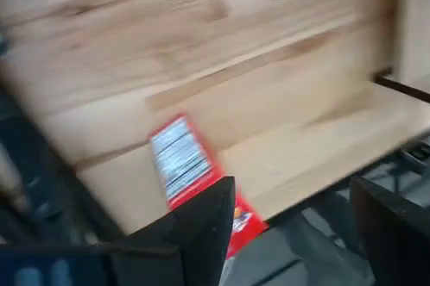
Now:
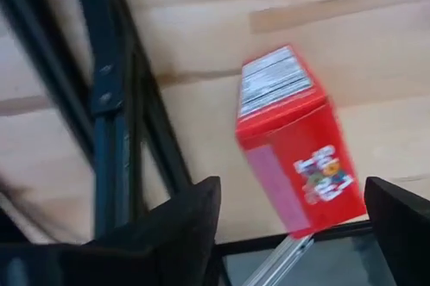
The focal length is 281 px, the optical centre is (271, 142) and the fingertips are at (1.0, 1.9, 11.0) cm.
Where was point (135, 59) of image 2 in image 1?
[52, 159]
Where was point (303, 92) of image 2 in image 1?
[207, 174]
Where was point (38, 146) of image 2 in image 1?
out of view
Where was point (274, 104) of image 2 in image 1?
[191, 186]
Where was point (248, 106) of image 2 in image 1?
[174, 189]
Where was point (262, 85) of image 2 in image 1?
[175, 165]
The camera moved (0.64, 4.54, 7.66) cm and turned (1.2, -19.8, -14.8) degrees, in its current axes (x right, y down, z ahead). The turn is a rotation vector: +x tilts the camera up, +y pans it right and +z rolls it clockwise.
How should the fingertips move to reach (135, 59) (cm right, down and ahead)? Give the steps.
Match in image 1: (52, 159)
Lens distortion: small
Corrected for the turn = (52, 159) rotated by (-1.2, 19.8, 14.8) degrees = (180, 126)
Shift in y = 126 - 59 = 67 px
Pixels from centre = 126 - 142 = -16 px
Depth = (focal length * move down - pixels from centre * move ahead) / shift = (281 * 4.54 - (-16) * 7.66) / 67 = (1275.74 - (-122.56)) / 67 = 1398.3 / 67 = 20.9 cm
Right of the camera ~ -10.2 cm
Down from the camera ~ -6.3 cm
Offset = (right, down, depth) - fingertips = (-10.2, -6.3, 20.9) - (1.0, 1.9, 11.0) = (-11.2, -8.2, 9.9) cm
Is that point where the fingertips would close? no
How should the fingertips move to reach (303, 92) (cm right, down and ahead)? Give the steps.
Match in image 1: (207, 174)
Lens distortion: small
Corrected for the turn = (207, 174) rotated by (-1.2, 19.8, 14.8) degrees = (298, 175)
Shift in y = 175 - 92 = 83 px
Pixels from centre = 175 - 142 = 33 px
Depth = (focal length * move down - pixels from centre * move ahead) / shift = (281 * 4.54 - 33 * 7.66) / 83 = (1275.74 - 252.78) / 83 = 1022.96 / 83 = 12.3 cm
Right of the camera = (x - centre x) * depth / focal length = (303 - 271) * 12.3 / 281 = 1.4 cm
Down from the camera = (y - centre y) * depth / focal length = (92 - 142) * 12.3 / 281 = -2.2 cm
Offset = (right, down, depth) - fingertips = (1.4, -2.2, 12.3) - (1.0, 1.9, 11.0) = (0.4, -4.1, 1.3) cm
Is that point where the fingertips would close? no
